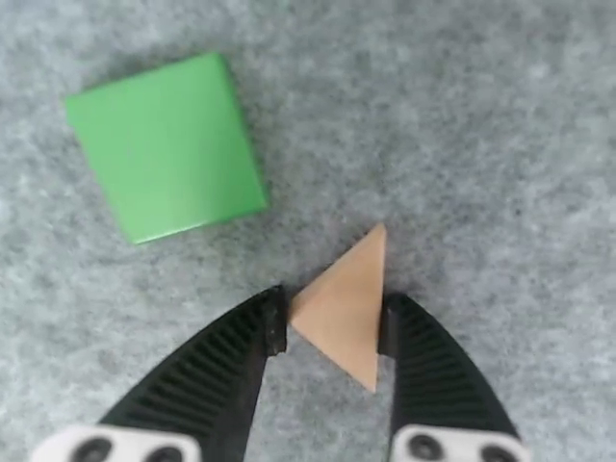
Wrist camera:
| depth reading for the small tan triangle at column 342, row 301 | 11.4 cm |
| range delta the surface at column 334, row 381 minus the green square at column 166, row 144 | 3.7 cm |
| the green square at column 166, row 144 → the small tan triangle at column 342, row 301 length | 5.8 cm |
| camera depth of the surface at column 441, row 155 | 10.7 cm |
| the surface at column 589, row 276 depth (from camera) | 11.9 cm |
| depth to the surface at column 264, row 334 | 10.9 cm |
